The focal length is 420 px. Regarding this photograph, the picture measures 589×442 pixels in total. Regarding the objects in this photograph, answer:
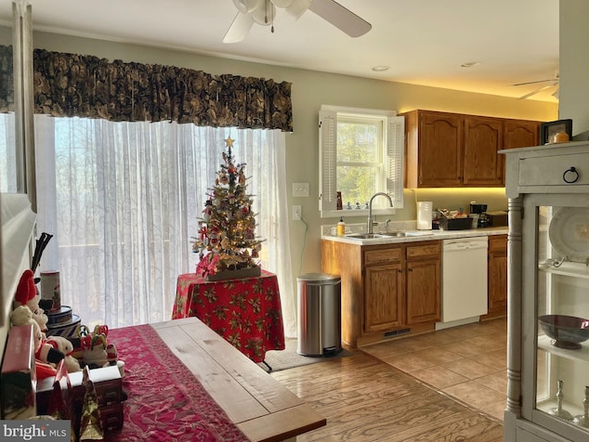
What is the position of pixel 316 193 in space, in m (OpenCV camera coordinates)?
(0.22, -0.28, 4.31)

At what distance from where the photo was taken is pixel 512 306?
1967mm

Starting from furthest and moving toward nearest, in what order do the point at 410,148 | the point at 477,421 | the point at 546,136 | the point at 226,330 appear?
the point at 410,148 > the point at 226,330 > the point at 477,421 > the point at 546,136

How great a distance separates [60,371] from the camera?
3.15ft

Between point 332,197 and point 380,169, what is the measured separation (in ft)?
2.64

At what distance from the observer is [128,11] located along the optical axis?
2.81m

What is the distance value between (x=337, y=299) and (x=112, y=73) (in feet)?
8.54

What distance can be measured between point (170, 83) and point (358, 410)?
2849 mm

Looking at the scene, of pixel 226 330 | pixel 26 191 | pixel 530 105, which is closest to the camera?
pixel 26 191

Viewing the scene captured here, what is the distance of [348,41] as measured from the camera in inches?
133

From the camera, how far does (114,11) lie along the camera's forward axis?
9.22 ft

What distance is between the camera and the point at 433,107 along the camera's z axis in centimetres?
504

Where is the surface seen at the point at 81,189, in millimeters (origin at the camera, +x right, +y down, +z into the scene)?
(-1620, -236, 3218)

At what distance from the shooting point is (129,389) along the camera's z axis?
124 centimetres

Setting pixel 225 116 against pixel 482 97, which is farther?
pixel 482 97

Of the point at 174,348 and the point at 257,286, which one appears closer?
the point at 174,348

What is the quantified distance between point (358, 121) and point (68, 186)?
292 centimetres

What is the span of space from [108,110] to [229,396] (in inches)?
107

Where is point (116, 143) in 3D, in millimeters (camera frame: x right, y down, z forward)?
(-1392, -607, 3314)

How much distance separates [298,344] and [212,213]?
1.47 metres

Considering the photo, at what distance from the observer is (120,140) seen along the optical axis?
3.33 metres

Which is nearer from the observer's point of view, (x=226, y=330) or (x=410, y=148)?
(x=226, y=330)

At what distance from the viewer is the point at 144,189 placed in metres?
3.42
